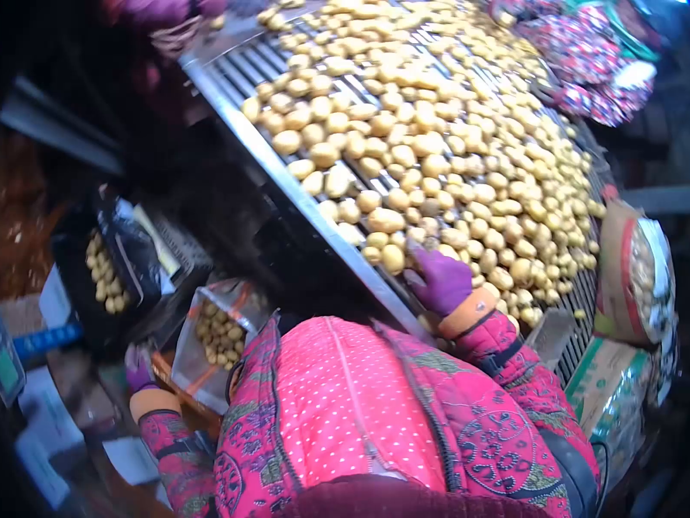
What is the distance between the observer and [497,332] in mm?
339

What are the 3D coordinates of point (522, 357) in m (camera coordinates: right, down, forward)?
(0.262, 0.148, 0.312)

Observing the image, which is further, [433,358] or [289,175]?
[289,175]

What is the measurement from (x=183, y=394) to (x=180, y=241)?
23.63 inches

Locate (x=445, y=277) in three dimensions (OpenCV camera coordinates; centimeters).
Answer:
(15.1, 2.7, 38.0)

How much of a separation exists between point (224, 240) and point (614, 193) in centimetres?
171.6

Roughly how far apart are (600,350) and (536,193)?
0.611m

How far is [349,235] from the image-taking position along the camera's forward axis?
0.461 meters

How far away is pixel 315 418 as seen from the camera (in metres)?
0.212

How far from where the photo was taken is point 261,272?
1.183 metres

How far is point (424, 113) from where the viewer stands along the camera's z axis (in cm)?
45.1

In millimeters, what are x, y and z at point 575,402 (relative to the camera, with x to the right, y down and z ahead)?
(687, 443, 486)

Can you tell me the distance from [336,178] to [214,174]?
97.1 cm

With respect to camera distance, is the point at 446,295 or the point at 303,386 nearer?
the point at 303,386

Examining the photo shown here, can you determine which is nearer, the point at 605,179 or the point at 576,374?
the point at 576,374

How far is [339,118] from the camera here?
0.442m

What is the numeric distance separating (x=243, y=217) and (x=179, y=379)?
2.633 ft

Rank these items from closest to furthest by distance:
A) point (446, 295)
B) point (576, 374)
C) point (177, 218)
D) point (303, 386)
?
1. point (303, 386)
2. point (446, 295)
3. point (576, 374)
4. point (177, 218)

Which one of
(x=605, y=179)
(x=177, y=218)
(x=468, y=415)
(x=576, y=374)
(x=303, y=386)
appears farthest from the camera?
(x=177, y=218)

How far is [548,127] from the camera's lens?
1.703ft

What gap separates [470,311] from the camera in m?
0.352

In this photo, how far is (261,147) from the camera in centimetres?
39.8

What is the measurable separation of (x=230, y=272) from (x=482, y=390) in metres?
1.188
